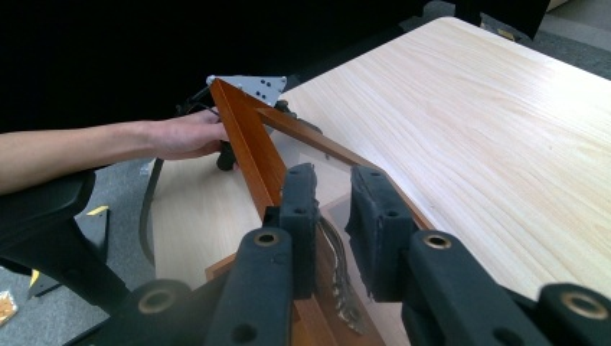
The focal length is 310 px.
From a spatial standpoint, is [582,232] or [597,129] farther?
[597,129]

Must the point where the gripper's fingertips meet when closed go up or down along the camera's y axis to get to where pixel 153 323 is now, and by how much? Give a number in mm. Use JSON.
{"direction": "down", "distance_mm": 19}

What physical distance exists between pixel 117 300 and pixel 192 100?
1.275 ft

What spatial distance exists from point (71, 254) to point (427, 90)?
0.568 m

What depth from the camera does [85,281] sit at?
18.96 inches

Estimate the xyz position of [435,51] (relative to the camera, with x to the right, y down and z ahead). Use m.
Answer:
(0.217, -0.201, 0.517)

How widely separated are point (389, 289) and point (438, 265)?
0.89 inches

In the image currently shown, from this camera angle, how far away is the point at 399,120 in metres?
0.438

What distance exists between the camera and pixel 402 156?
39.6 centimetres

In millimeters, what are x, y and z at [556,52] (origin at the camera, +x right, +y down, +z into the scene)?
(1115, -531, 1376)

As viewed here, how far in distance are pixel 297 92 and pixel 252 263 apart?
0.506 meters

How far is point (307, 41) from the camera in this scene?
35.47 inches

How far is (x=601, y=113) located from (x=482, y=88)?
0.131 meters

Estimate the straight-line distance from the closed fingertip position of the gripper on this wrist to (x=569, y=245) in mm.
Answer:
291

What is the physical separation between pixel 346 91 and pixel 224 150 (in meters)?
0.226

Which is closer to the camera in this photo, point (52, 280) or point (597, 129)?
point (597, 129)

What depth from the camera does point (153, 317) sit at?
53 mm

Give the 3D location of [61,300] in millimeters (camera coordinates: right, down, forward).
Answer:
(-973, 511, 1240)

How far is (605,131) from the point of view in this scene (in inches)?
13.48

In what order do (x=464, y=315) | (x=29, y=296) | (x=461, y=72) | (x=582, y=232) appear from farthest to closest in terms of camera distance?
(x=29, y=296)
(x=461, y=72)
(x=582, y=232)
(x=464, y=315)

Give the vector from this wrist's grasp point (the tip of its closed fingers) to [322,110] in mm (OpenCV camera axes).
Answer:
(18, -105, 385)

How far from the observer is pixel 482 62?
1.540ft

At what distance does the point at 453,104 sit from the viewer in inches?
16.92

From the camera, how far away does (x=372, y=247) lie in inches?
3.18

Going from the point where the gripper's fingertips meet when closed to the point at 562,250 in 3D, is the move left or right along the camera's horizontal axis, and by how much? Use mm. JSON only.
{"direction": "right", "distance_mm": 223}

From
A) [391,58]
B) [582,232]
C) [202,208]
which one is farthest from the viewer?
[391,58]

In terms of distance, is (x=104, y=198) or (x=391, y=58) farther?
(x=104, y=198)
